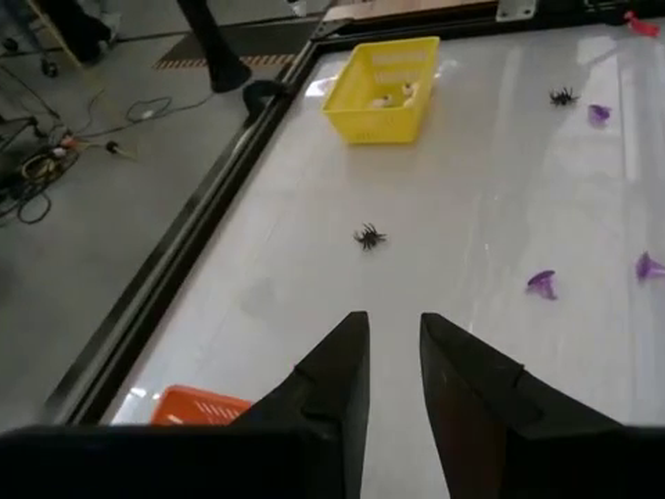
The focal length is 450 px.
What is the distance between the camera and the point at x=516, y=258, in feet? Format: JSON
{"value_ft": 1.3}

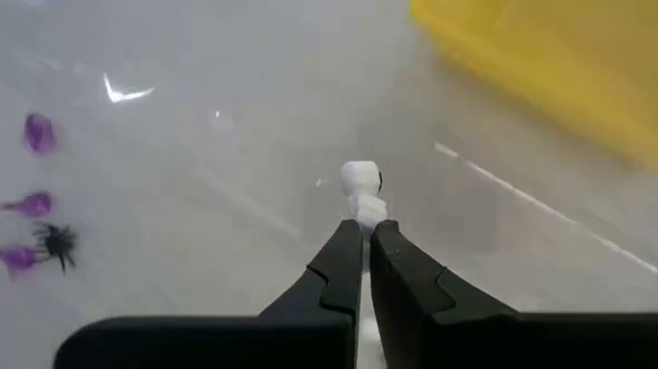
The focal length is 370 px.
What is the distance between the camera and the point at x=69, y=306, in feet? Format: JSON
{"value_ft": 0.8}

